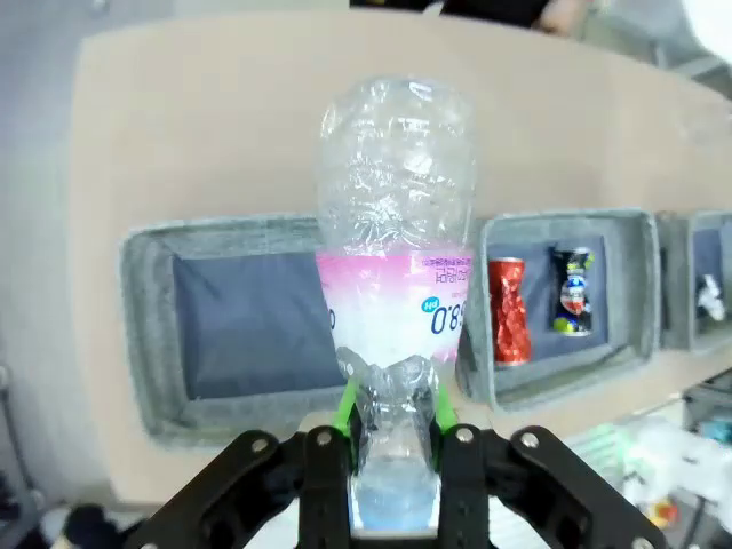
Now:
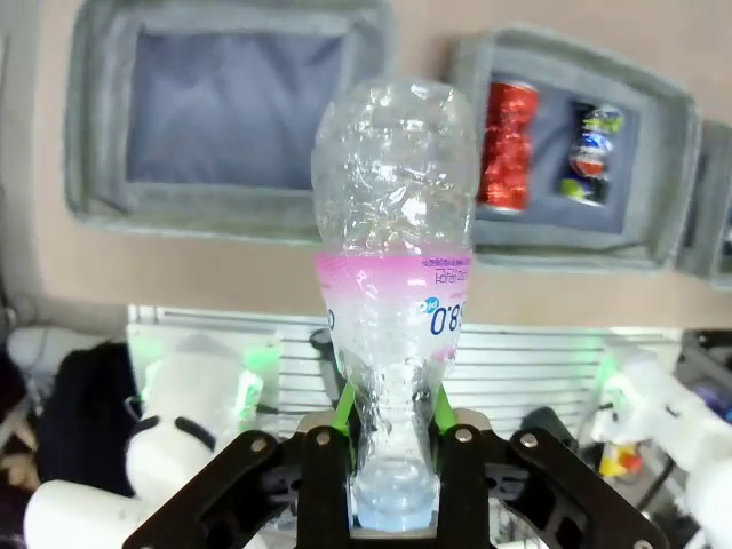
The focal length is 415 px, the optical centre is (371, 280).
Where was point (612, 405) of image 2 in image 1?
[636, 472]
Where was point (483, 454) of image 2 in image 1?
on the gripper
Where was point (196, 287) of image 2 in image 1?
hidden
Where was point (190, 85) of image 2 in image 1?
[232, 308]
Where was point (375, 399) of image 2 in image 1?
moved
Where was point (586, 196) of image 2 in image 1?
[575, 329]
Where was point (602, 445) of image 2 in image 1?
[635, 509]
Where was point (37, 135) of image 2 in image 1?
[84, 356]
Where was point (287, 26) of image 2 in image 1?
[308, 245]
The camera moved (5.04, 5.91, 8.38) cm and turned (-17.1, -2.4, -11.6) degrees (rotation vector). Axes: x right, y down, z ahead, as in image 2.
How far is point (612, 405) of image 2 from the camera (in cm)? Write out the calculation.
In image 1: (636, 472)
Lens distortion: too large to triangulate
Depth ≈ 69.2 cm
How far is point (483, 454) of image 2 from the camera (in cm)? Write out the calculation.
In image 1: it moves with the camera, so can't triangulate
Depth ≈ 10.2 cm
